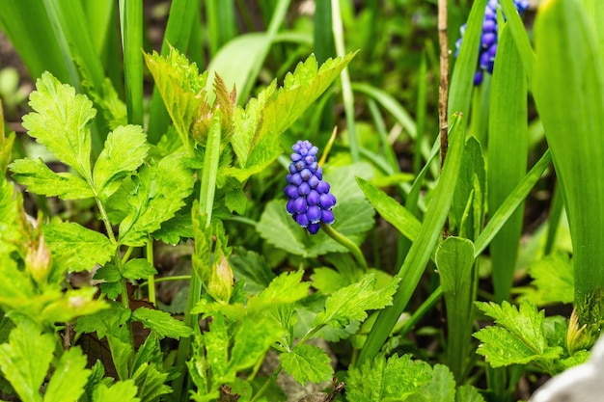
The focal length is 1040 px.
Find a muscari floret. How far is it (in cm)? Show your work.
Position in the image: (308, 189)
Edge pixels: (299, 141), (315, 233)
Size in pixels = √((315 - 299)² + (233 - 141)²) = 93 px
Real size ≈ 3.8 cm
Distance = focal length × real size / size in pixels = 1040 × 3.8 / 93 = 42.5 cm
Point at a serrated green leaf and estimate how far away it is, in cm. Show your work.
Position in the image: (280, 114)
Edge pixels: (230, 171), (350, 53)
Size in pixels = √((350 - 230)² + (171 - 53)²) = 168 px
Real size ≈ 6.5 cm
Distance = focal length × real size / size in pixels = 1040 × 6.5 / 168 = 40.2 cm
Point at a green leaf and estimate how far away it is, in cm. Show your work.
Position in the image: (507, 155)
Edge pixels: (503, 298), (508, 24)
Size in pixels = √((508 - 503)² + (298 - 24)²) = 274 px
Real size ≈ 11.7 cm
Distance = focal length × real size / size in pixels = 1040 × 11.7 / 274 = 44.4 cm
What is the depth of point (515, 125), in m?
0.45
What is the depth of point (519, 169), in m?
0.45
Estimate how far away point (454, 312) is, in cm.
44.4
